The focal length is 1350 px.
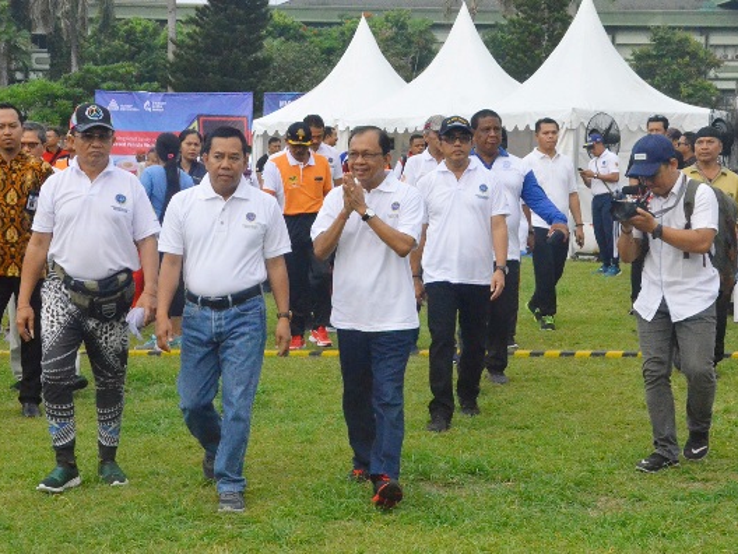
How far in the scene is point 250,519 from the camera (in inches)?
262

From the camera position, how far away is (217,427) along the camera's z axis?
7155mm

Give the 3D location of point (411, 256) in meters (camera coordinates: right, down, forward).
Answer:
(0.25, -0.12, 8.00)

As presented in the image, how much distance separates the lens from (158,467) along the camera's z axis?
7.86 metres

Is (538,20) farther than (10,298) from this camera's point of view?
Yes

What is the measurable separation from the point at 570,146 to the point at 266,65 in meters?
37.5

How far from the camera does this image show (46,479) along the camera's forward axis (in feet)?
23.9

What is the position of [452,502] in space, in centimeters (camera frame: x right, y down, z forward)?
(43, 117, 696)

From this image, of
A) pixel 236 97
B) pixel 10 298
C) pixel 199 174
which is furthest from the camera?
pixel 236 97

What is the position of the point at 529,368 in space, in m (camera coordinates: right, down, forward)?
(1.39, 0.79, 11.68)

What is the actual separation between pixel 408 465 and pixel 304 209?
5473 millimetres

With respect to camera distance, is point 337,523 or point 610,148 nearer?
point 337,523

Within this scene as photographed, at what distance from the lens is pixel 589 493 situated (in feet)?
23.8

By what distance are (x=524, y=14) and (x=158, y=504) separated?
170ft

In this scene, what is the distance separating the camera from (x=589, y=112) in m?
23.8

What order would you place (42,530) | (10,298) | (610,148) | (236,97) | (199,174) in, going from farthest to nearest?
(236,97) → (610,148) → (199,174) → (10,298) → (42,530)

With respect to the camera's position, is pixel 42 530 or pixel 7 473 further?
pixel 7 473

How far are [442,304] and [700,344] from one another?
1889 millimetres

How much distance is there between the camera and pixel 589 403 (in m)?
9.99

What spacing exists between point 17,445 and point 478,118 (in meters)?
4.23

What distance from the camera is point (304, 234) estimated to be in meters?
12.9

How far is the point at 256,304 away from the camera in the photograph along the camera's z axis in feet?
22.8

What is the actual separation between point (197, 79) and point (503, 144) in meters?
49.6
